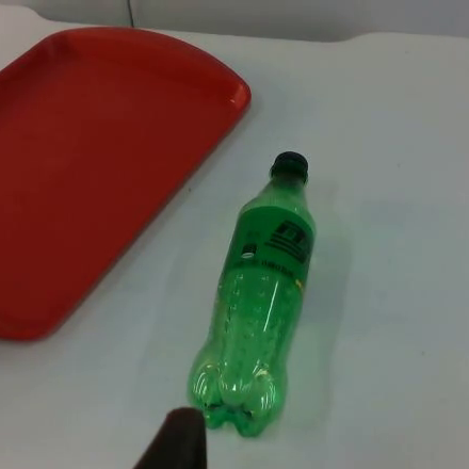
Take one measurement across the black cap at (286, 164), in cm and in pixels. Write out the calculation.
True span ≈ 2.8 cm
Edge pixels: (274, 162), (307, 169)
Span in the image = sqrt((307 - 274)^2 + (169 - 162)^2) = 34 px
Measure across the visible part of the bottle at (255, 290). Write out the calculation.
True span ≈ 5.7 cm
Edge pixels: (220, 282), (301, 302)
Span in the image = sqrt((301 - 220)^2 + (302 - 282)^2) = 83 px
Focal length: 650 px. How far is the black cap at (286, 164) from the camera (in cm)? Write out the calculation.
Distance from the camera = focal length * true span / span in the image = 650 * 2.8 / 34 = 53.5 cm
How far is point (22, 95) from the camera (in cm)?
67.2
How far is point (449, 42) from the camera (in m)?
0.71
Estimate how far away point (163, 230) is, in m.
0.55
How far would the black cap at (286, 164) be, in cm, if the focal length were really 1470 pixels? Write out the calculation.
Distance from the camera = focal length * true span / span in the image = 1470 * 2.8 / 34 = 121.1 cm
